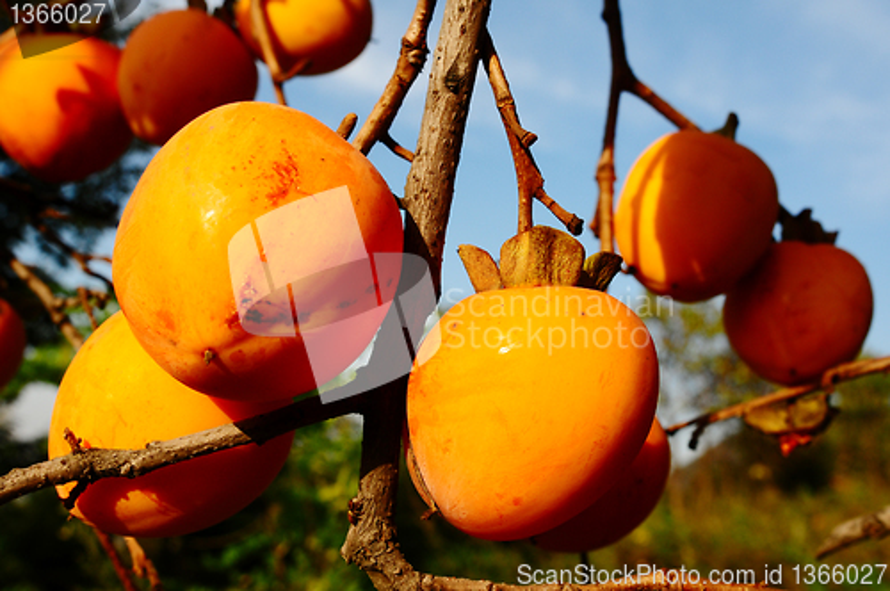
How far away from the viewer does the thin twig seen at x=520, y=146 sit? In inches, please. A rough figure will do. 9 inches
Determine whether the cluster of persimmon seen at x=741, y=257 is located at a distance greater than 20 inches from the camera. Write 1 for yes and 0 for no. 0
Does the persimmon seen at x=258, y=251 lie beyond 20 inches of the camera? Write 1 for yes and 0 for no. 0
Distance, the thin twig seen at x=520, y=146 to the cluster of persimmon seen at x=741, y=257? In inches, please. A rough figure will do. 8 inches
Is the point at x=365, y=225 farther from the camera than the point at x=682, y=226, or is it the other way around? the point at x=682, y=226
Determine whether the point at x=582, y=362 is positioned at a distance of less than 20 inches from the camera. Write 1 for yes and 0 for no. 1
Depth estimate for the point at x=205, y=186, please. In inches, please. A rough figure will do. 8 inches
